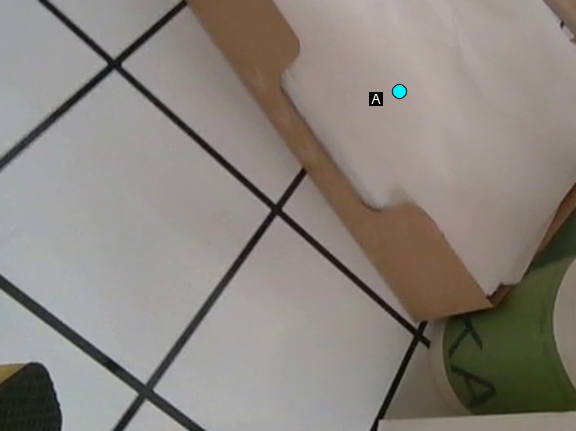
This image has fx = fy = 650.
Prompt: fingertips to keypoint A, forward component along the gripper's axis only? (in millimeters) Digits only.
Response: 242

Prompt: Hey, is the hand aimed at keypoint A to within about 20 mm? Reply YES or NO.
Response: NO

